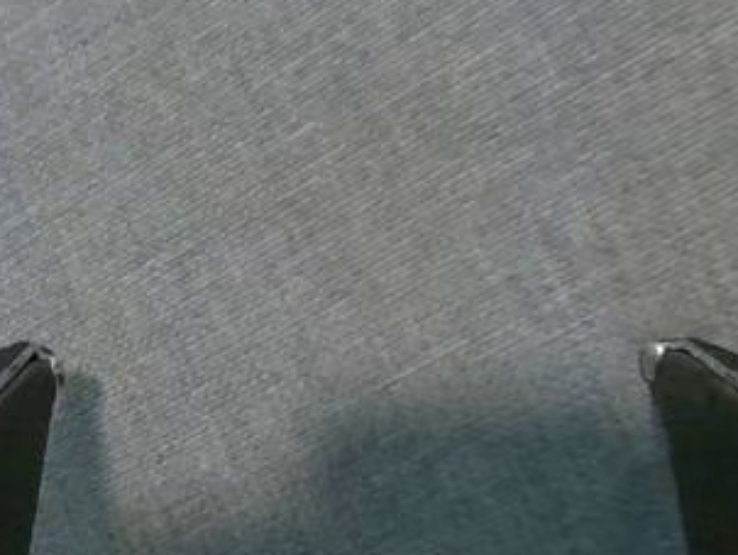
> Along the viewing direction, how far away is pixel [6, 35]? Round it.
12 centimetres
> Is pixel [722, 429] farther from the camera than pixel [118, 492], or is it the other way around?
Pixel [118, 492]
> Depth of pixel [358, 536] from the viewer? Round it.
11 centimetres
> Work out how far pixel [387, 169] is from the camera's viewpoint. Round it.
11 centimetres
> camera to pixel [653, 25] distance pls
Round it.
11 centimetres
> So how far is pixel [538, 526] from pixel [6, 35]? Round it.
9 centimetres
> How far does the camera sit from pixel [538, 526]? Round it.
11 centimetres
